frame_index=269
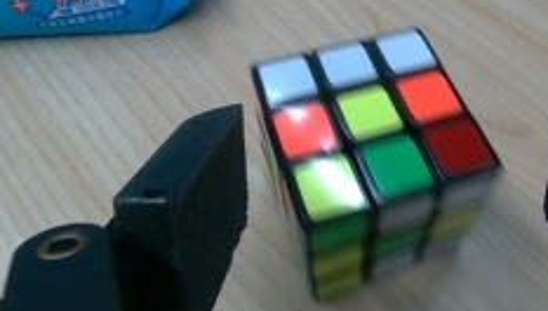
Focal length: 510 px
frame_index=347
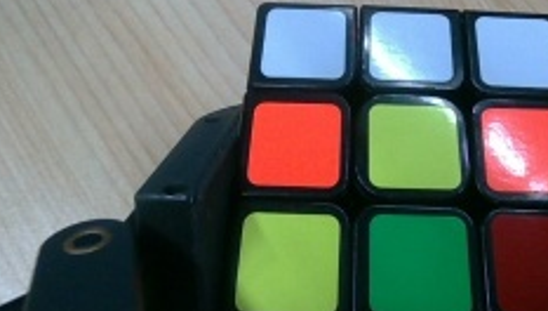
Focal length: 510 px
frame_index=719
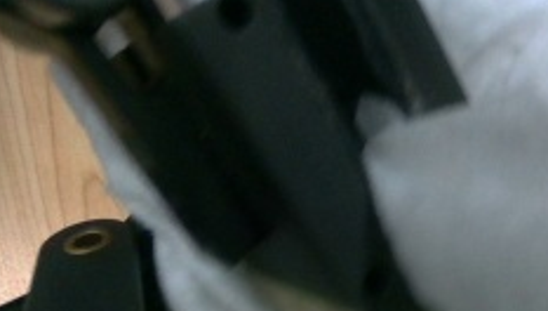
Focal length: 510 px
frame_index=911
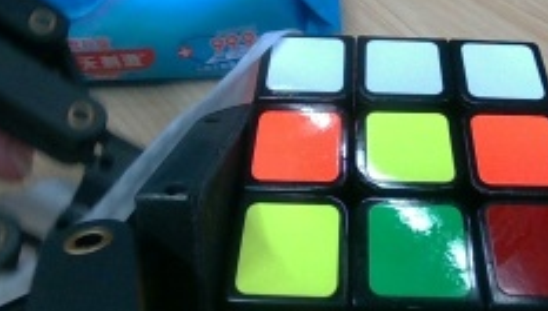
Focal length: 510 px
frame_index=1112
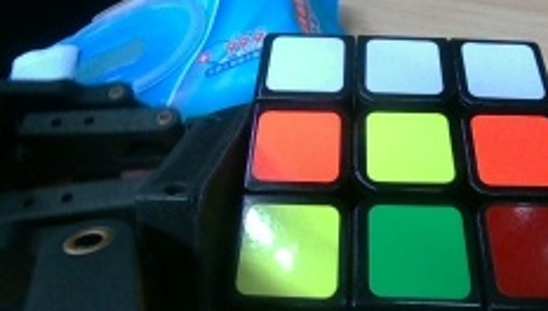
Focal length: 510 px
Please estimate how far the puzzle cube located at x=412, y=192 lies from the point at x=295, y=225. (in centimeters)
2.0cm.
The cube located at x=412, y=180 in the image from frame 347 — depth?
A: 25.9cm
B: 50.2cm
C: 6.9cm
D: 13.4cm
C: 6.9cm
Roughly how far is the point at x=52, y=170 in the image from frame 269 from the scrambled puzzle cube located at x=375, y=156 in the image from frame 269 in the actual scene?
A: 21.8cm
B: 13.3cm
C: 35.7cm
B: 13.3cm
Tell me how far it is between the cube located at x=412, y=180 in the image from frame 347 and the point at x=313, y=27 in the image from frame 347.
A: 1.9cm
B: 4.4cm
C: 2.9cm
C: 2.9cm
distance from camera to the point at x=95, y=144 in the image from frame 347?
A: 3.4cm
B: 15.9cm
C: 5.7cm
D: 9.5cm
B: 15.9cm
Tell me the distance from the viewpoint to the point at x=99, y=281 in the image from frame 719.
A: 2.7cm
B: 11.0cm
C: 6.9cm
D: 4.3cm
C: 6.9cm
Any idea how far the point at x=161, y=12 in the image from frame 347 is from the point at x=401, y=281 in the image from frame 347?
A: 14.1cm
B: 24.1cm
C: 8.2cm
A: 14.1cm
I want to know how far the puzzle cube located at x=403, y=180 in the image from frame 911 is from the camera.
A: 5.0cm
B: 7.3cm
B: 7.3cm
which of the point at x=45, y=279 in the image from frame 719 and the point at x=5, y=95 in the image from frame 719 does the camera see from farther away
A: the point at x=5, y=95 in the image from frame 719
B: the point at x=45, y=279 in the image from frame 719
A: the point at x=5, y=95 in the image from frame 719
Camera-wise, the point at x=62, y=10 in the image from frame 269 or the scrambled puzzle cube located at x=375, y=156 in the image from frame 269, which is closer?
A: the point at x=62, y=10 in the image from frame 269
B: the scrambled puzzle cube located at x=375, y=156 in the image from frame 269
B: the scrambled puzzle cube located at x=375, y=156 in the image from frame 269
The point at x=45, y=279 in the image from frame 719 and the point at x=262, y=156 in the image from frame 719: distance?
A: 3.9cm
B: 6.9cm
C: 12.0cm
A: 3.9cm
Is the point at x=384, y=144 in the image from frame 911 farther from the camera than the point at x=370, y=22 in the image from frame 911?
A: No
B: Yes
A: No
